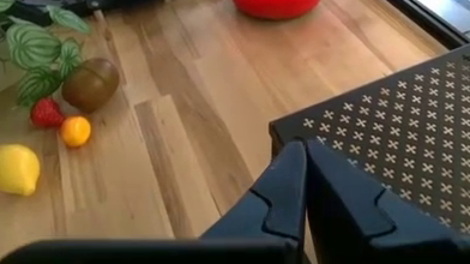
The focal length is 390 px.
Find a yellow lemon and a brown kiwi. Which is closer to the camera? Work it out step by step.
Yellow lemon: at (13, 169), depth ≈ 36.7 cm
Brown kiwi: at (91, 84), depth ≈ 44.9 cm
Compare the depths: 36.7 < 44.9
Answer: yellow lemon
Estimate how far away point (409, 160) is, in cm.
24.1
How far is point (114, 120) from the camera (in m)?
0.453
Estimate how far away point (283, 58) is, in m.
0.525
